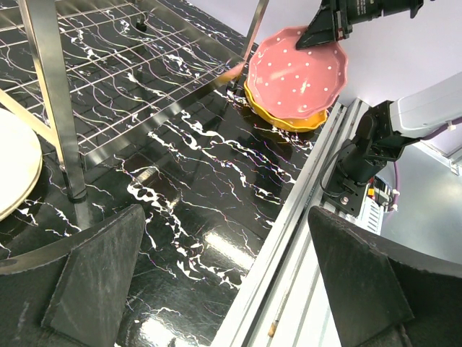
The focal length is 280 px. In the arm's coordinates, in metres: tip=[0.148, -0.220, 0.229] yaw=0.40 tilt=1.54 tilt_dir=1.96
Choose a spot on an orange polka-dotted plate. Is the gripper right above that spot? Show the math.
Orange polka-dotted plate: pixel (294, 126)
Going straight down, the gripper lands at: (168, 311)
Gap right in the picture ≈ 0.192 m
Gap up in the picture ≈ 0.346 m
Picture right, in the arm's axes = (cos(yaw), sin(yaw)) = (cos(0.40), sin(0.40)) = (0.921, 0.389)
Picture up, in the arm's axes = (-sin(yaw), cos(yaw)) = (-0.389, 0.921)
Move = gap right × picture right + gap up × picture up = 0.192 × (0.921, 0.389) + 0.346 × (-0.389, 0.921) = (0.042, 0.393) m
Goal = tip + move = (0.148, -0.220) + (0.042, 0.393) = (0.190, 0.173) m
Distance to move = √(0.042² + 0.393²) = 0.395 m
Lined up (within 0.02 m)? 0.395 ≥ 0.02, so no
